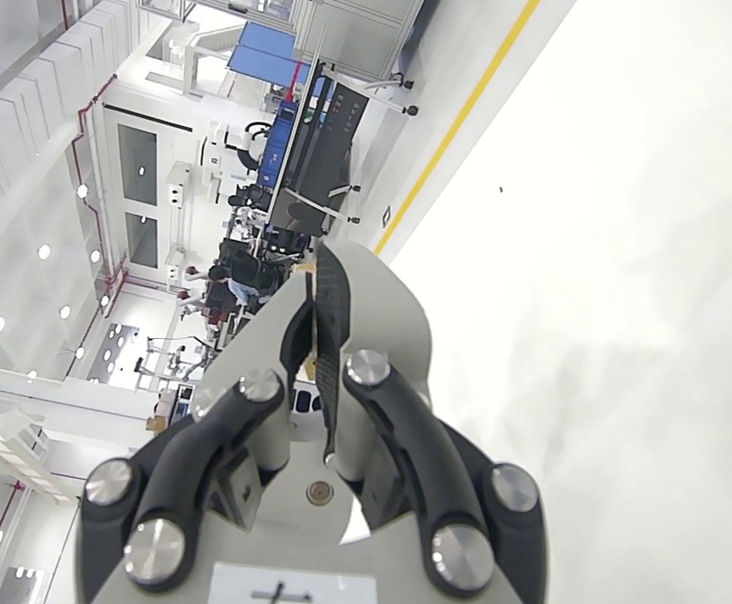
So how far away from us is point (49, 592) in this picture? 4.73 metres.
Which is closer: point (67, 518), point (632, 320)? Point (632, 320).
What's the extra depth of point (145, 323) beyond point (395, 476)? 5.68 metres.
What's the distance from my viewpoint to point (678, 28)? 0.23 metres.
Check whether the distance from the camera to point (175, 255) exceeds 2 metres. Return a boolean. True
